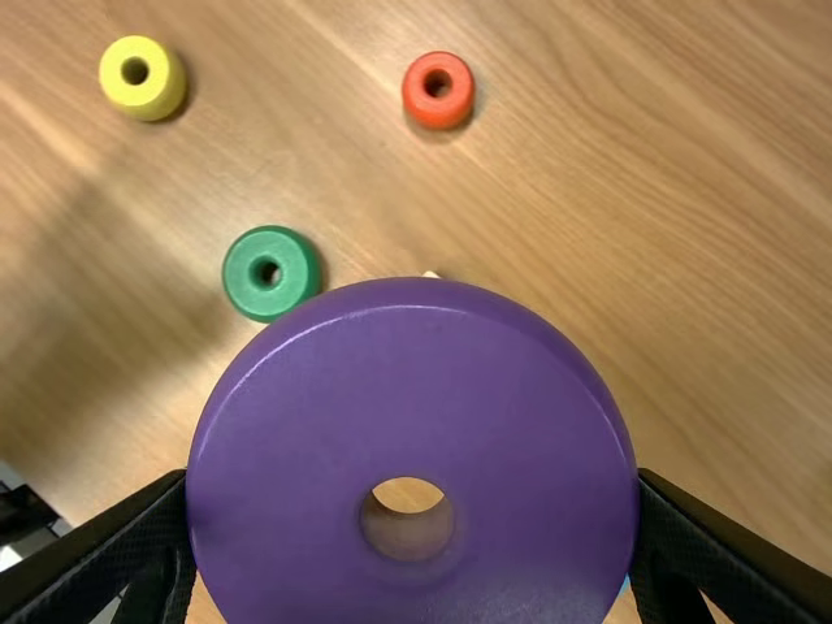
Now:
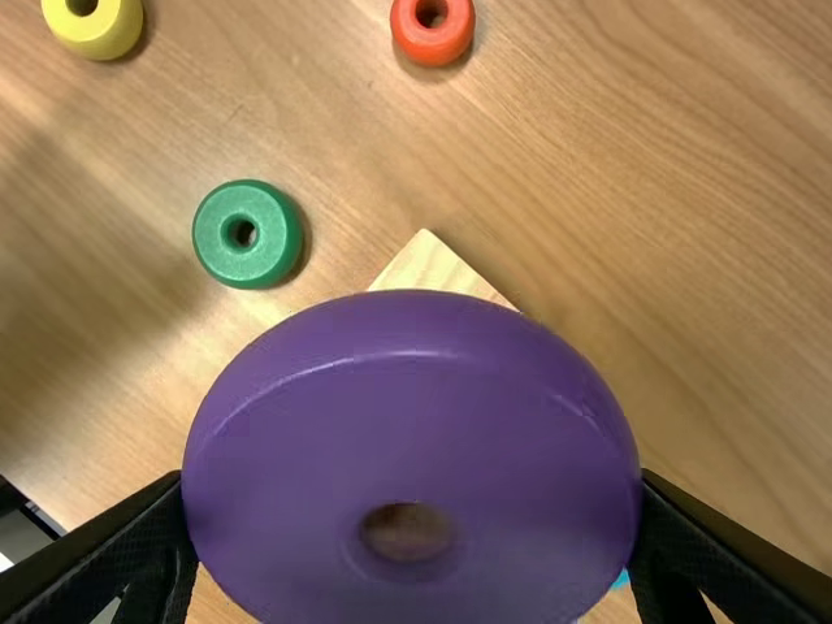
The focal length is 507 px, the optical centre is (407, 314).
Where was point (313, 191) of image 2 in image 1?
[331, 236]
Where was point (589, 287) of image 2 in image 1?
[578, 325]
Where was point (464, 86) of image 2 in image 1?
[466, 146]
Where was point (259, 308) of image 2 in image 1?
hidden
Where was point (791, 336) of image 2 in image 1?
[761, 370]
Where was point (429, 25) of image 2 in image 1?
[435, 94]
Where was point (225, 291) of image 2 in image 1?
[249, 325]
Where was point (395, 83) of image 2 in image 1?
[405, 143]
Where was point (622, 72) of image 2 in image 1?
[604, 135]
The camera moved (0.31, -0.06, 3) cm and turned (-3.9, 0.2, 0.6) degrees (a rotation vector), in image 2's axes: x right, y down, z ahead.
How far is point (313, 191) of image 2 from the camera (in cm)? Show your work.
In image 1: (331, 236)
Lens distortion: small
Without the rotation = (331, 236) rotated by (3.9, -0.2, -0.6) degrees = (327, 201)
Shift in x = 327 − 313 = 14 px
Pixels from centre = 327 − 407 = -80 px
Depth = (focal length × move right − pixels from centre × move ahead) / shift = (507 × 0.31 − (-80) × 3) / 14 = (157.17 − (-240)) / 14 = 397.17 / 14 = 28.4 cm
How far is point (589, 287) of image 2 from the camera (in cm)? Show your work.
In image 1: (578, 325)
Lens distortion: small
Without the rotation = (578, 325) rotated by (3.9, -0.2, -0.6) degrees = (576, 289)
Shift in x = 576 − 589 = -13 px
Pixels from centre = 576 − 407 = 169 px
Depth = (focal length × move right − pixels from centre × move ahead) / shift = (507 × 0.31 − 169 × 3) / (-13) = (157.17 − 507) / (-13) = -349.83 / (-13) = 26.9 cm
